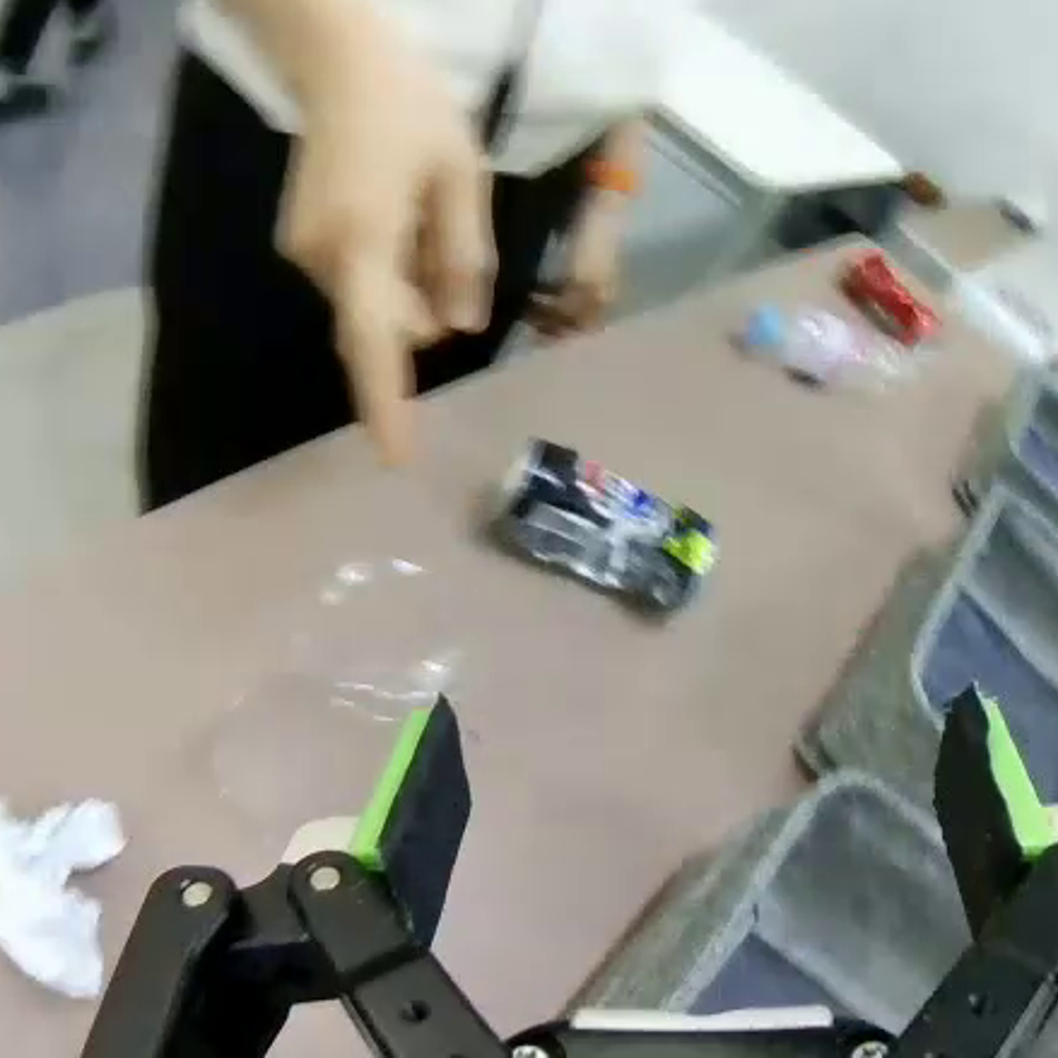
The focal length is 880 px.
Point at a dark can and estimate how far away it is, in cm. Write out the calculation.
Position in the image: (601, 524)
Edge pixels: (508, 484), (699, 580)
Size in the image = sqrt((699 - 508)^2 + (580 - 484)^2) = 214 px
Actual size: about 10.7 cm
Distance from the camera = focal length * actual size / size in the image = 880 * 10.7 / 214 = 44.0 cm
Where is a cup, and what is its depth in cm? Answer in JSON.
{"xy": [333, 709], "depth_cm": 34.0}
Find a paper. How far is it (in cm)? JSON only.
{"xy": [42, 878], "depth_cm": 21.6}
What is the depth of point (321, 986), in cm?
9.0
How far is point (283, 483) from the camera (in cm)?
40.1
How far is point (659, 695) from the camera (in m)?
0.429
